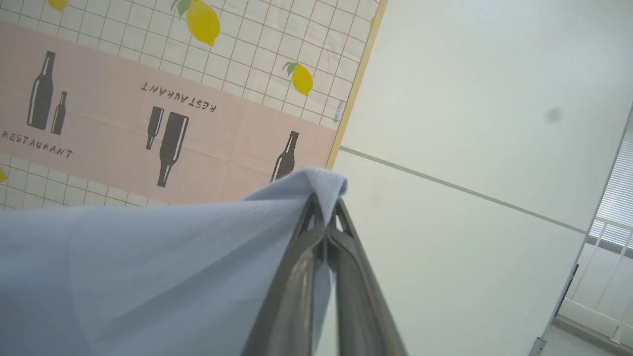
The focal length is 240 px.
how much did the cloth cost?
Can't tell from the photo.
Tell which is farther away: the surface at column 381, row 251 or the surface at column 215, row 106. Reply in plain English.
Of the surface at column 381, row 251 and the surface at column 215, row 106, the camera is farther from the surface at column 381, row 251.
Work out which of the surface at column 241, row 159 and the point at column 469, row 98 is closer to the camera. Reply in plain English.
Between the surface at column 241, row 159 and the point at column 469, row 98, the lens is nearest to the surface at column 241, row 159.
Given the surface at column 526, row 320 and the surface at column 238, row 39, return the one farther from the camera. Reply in plain English.
Between the surface at column 238, row 39 and the surface at column 526, row 320, the one that lies farther from the camera is the surface at column 526, row 320.
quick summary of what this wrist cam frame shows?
A gripper holding up a light blue cloth in front of a patterned sheet with lemons and bottles, with white panels to the right.
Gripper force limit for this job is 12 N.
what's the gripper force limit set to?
The gripper force limit is 12 N.
I'm checking: the surface at column 583, row 172 further than 500 millimeters from the camera? Reply YES or NO.
YES
